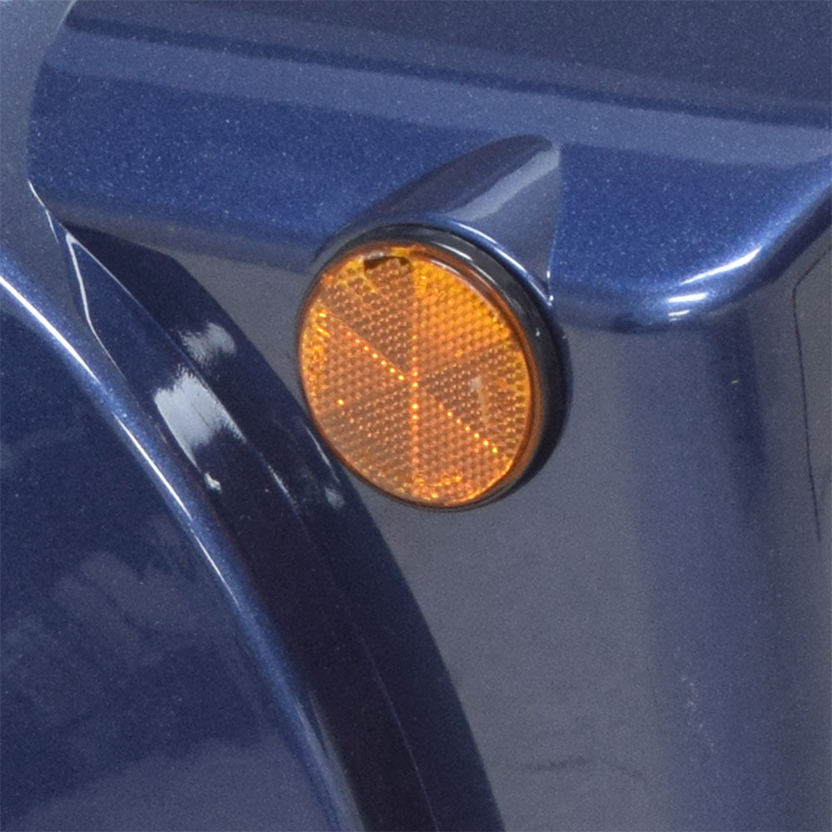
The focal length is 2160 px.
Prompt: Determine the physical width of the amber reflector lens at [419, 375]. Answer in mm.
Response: 55mm.

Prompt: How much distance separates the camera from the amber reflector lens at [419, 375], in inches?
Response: 16.8in.

